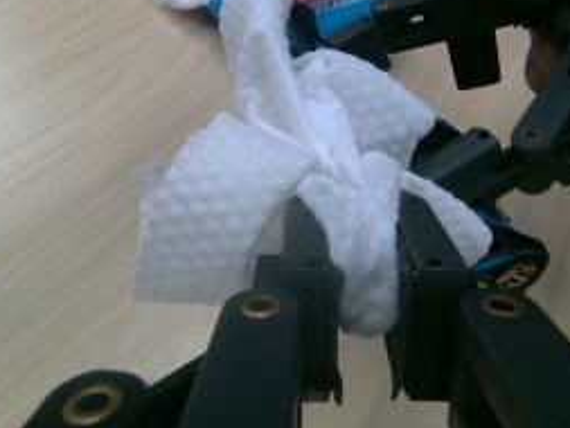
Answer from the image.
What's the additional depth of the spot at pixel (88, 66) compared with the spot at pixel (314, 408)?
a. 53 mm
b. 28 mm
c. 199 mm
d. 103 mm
d. 103 mm
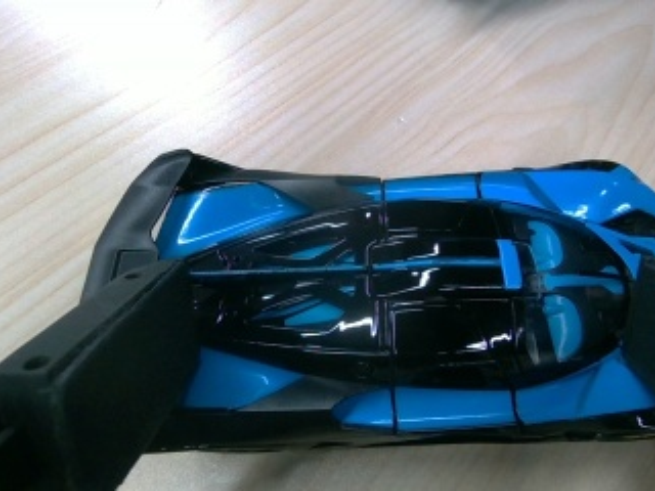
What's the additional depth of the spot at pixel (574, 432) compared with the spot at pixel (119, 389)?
23 mm.
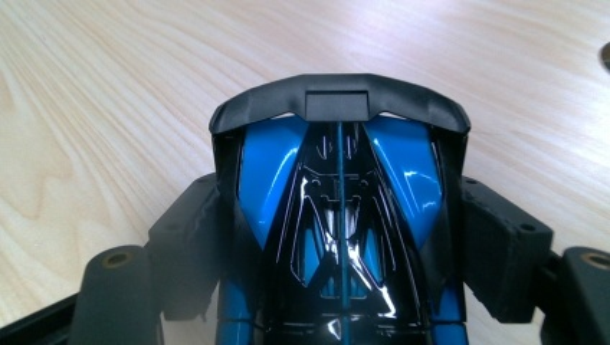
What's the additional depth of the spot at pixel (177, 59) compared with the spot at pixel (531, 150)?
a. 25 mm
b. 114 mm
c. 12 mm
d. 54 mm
d. 54 mm
